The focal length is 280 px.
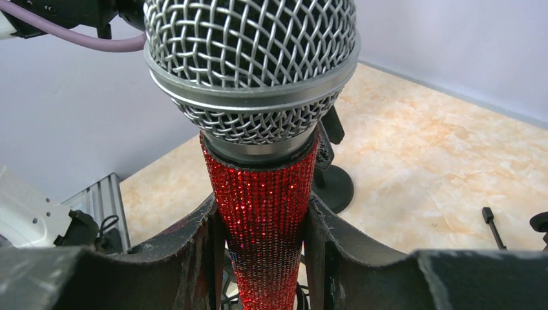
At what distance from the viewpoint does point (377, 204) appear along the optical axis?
455 mm

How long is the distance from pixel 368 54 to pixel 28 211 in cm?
79.0

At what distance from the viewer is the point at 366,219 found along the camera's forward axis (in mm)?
443

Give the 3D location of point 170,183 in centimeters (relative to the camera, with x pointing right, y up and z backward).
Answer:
(-24.0, -6.1, -64.8)

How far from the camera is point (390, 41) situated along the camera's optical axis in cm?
67.2

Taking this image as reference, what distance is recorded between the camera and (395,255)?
0.066 m

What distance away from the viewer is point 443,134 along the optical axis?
512 millimetres

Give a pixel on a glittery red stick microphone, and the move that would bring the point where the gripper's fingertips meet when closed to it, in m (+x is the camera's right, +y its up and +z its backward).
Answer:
(262, 213), offset (0.000, 0.001, 0.052)

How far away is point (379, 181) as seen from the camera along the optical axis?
1.591 feet

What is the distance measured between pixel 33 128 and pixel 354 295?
0.773 m

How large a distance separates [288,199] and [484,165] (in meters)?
0.485

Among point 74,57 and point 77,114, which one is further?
point 77,114

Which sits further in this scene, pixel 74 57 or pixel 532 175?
pixel 74 57

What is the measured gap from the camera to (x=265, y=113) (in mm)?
65

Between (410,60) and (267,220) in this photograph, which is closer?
(267,220)

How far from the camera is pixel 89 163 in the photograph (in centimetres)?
69.9

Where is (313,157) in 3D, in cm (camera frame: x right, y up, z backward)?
(1.3, 0.0, -9.3)

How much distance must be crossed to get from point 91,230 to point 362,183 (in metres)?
0.463
